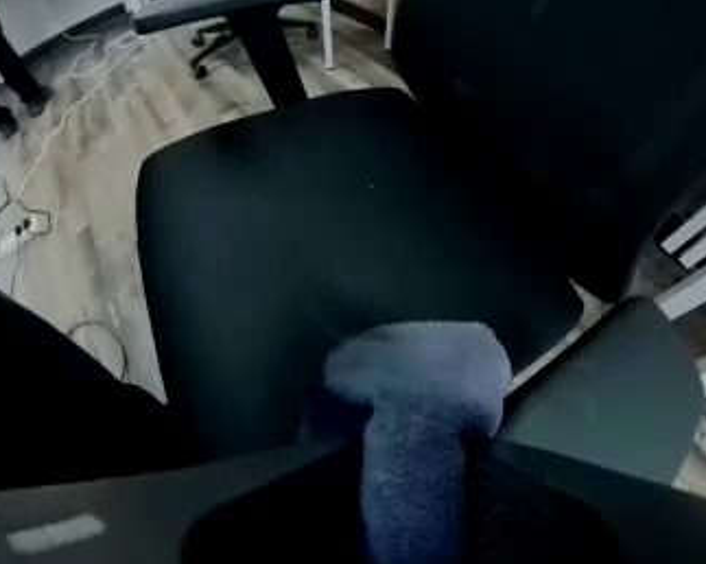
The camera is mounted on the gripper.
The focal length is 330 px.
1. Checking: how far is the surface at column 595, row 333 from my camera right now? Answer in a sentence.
Measured from the camera, the surface at column 595, row 333 is 0.131m away.
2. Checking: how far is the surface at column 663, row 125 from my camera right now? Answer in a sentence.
Measured from the camera, the surface at column 663, row 125 is 0.168m away.
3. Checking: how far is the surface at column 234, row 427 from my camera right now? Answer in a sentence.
Measured from the camera, the surface at column 234, row 427 is 0.286m away.
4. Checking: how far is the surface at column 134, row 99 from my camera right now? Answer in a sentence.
Measured from the camera, the surface at column 134, row 99 is 1.321m away.
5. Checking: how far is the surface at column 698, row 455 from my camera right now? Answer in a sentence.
Measured from the camera, the surface at column 698, row 455 is 0.562m away.
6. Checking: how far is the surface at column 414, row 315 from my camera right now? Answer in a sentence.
Measured from the camera, the surface at column 414, row 315 is 0.321m away.
